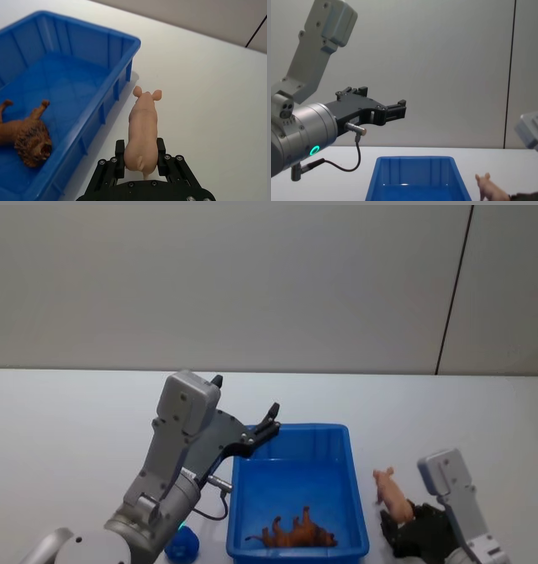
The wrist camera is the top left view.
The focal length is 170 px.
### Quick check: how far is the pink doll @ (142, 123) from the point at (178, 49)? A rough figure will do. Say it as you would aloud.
twenty-eight centimetres

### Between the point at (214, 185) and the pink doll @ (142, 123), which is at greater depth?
the point at (214, 185)

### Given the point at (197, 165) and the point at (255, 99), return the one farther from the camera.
the point at (255, 99)

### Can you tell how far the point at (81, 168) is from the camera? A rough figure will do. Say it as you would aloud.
twenty centimetres

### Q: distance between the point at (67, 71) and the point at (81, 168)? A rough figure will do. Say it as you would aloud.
seventeen centimetres

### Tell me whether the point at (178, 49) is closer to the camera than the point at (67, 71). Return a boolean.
false

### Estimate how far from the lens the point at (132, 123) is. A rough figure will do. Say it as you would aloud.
seventeen centimetres

